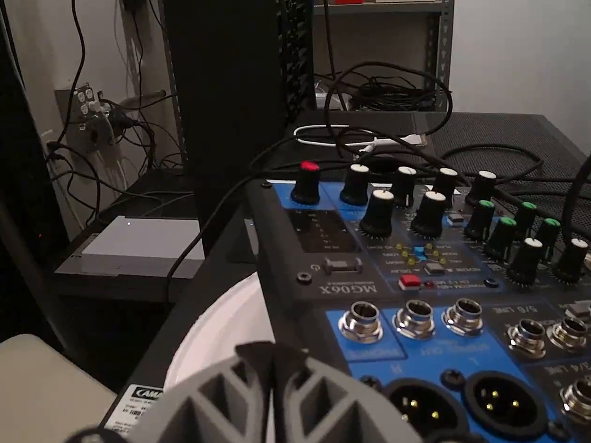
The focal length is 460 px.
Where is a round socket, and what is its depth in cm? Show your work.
Position in the image: (502, 401)
Edges: (465, 387), (546, 425)
Size in pixels = sqrt((546 - 465)^2 + (425 - 387)^2) = 89 px
Actual size: about 2.2 cm
Depth = focal length * actual size / size in pixels = 460 * 2.2 / 89 = 11.4 cm
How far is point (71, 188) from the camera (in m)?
1.373
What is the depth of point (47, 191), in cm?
111.2
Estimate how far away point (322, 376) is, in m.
0.098
